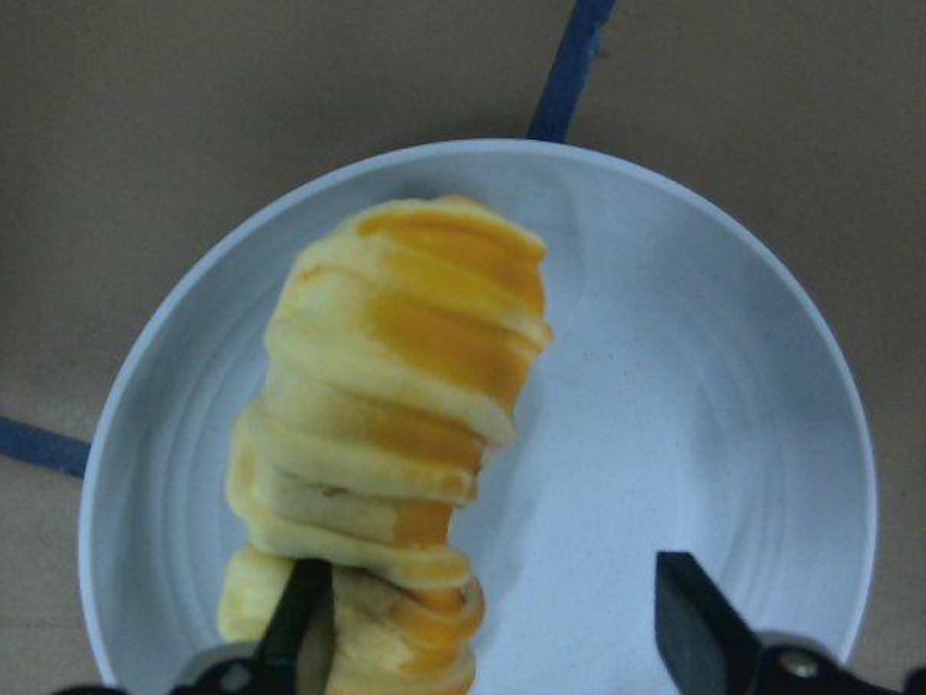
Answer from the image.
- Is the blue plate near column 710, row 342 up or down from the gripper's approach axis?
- The gripper should go up.
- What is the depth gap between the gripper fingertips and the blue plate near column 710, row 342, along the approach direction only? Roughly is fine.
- That'd be 4 cm.
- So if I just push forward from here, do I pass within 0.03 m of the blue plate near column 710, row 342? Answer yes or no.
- No.
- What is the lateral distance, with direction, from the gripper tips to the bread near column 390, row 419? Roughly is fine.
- Just about 2 cm left.
